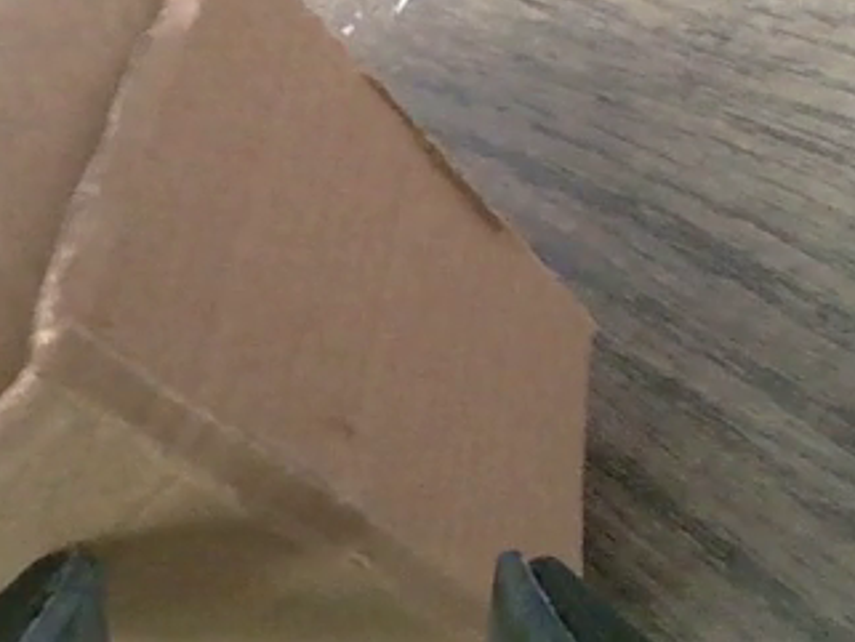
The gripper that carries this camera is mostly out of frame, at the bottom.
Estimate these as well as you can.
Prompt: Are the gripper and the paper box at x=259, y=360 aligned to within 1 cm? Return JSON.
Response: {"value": false}

